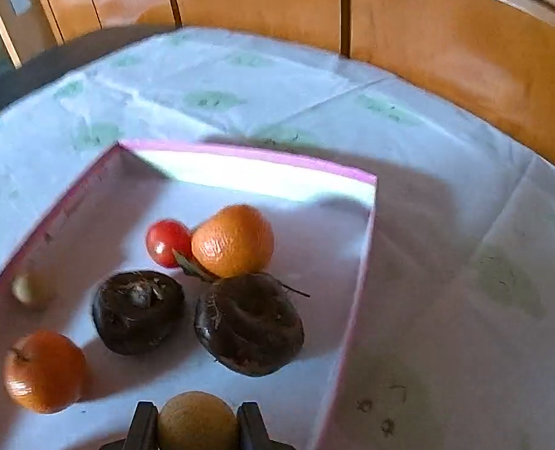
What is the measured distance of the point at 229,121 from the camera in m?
0.316

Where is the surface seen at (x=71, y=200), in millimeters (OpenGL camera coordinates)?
(-132, 22, -216)

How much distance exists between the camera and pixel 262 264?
0.176 metres

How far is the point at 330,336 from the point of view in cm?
17.0

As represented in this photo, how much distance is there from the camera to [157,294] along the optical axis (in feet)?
0.520

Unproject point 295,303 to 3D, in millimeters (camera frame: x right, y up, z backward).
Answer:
(9, -39, -184)

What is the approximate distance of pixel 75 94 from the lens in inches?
16.26

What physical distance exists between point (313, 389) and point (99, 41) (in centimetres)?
72.9

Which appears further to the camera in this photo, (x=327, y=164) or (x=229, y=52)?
(x=229, y=52)

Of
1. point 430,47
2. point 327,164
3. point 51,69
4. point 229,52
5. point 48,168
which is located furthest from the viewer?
point 51,69

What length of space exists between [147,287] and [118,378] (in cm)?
4.7

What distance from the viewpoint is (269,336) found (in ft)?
0.467

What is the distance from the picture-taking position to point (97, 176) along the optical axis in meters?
0.236

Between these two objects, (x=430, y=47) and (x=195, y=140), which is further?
(x=430, y=47)

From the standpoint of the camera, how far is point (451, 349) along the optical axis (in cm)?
17.1

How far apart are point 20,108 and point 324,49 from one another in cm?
42.9

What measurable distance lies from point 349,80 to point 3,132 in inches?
16.42

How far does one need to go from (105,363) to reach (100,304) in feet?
0.103

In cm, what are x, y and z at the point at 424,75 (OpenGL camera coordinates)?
(18.4, 18.8, -40.0)

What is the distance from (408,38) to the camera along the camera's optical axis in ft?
1.263

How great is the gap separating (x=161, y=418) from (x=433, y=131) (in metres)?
0.322

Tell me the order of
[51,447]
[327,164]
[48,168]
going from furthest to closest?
[48,168], [327,164], [51,447]

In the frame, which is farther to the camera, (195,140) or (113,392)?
(195,140)
